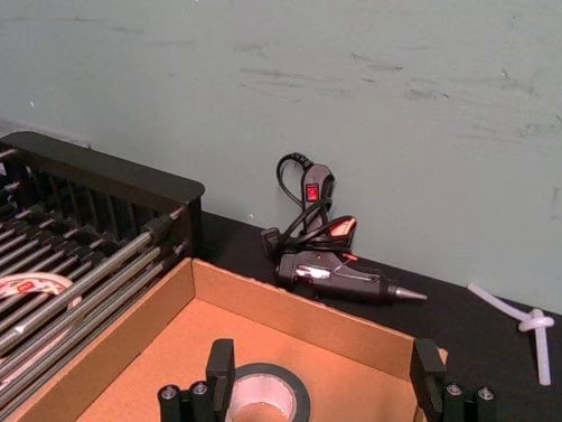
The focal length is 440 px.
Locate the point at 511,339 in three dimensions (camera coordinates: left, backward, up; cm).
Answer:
(-18.3, -33.6, -10.2)

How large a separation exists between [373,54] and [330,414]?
25.6 centimetres

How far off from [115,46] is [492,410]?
16.98 inches

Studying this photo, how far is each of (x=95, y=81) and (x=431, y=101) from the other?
338mm

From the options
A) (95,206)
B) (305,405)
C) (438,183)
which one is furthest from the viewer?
(95,206)

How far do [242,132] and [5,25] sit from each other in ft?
0.967

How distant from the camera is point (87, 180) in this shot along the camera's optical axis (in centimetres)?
38.0

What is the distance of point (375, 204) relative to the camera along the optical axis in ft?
1.268

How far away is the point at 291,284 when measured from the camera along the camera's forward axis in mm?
370

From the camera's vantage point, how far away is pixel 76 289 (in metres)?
0.266

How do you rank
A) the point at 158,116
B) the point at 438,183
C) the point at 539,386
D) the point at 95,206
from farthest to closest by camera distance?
the point at 158,116
the point at 95,206
the point at 438,183
the point at 539,386

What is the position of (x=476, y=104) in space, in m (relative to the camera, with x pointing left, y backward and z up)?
(-0.141, -0.310, 0.077)

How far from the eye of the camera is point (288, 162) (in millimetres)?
404

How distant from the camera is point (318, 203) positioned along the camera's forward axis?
0.368 metres

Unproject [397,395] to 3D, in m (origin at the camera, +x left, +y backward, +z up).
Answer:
(-0.080, -0.294, -0.127)

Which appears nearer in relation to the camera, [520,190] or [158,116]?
[520,190]

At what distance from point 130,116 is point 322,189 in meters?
0.227

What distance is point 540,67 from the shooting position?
0.282 metres

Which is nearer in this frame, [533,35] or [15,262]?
[533,35]

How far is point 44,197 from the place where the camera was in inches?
16.92

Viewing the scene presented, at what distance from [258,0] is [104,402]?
0.309m

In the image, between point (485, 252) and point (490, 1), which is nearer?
point (490, 1)

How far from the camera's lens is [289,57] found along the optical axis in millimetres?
357
